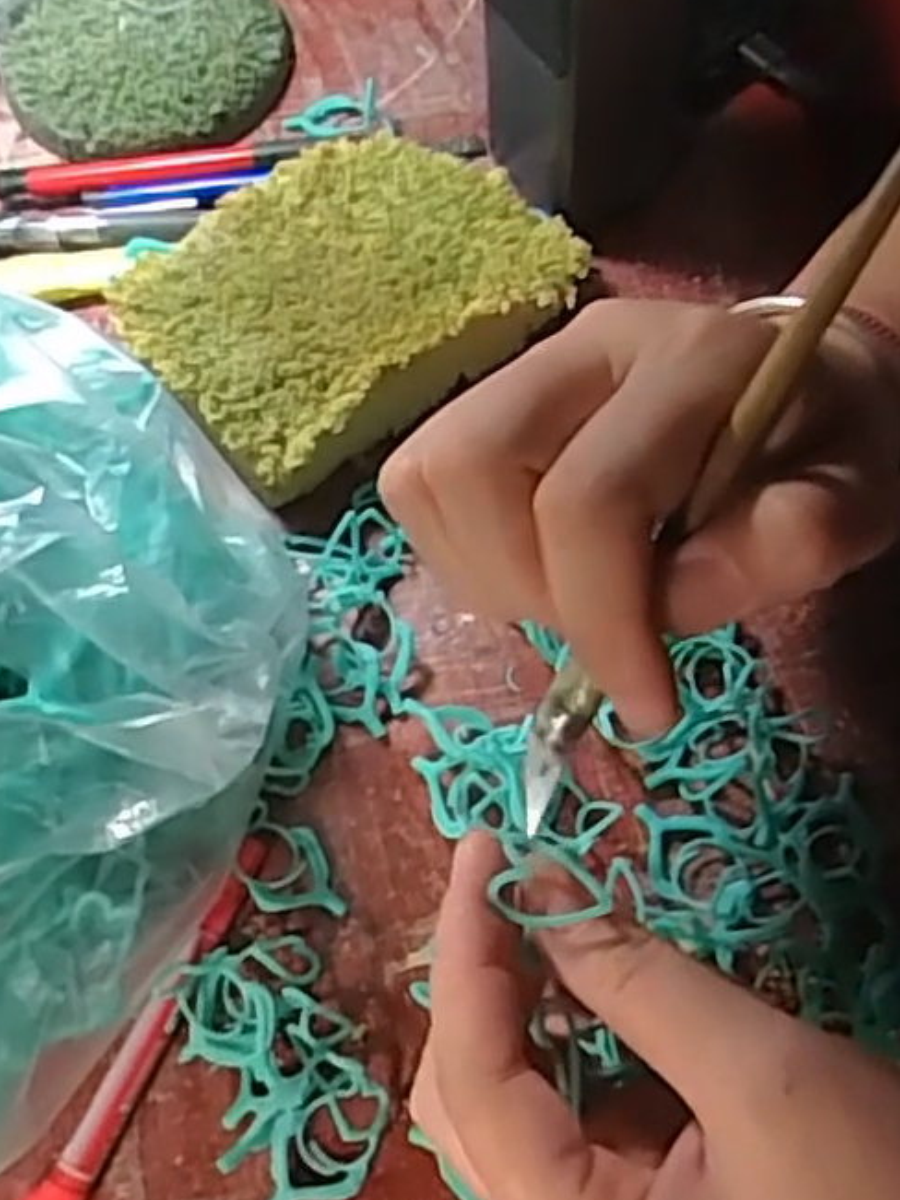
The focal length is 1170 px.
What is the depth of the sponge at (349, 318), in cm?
38.7
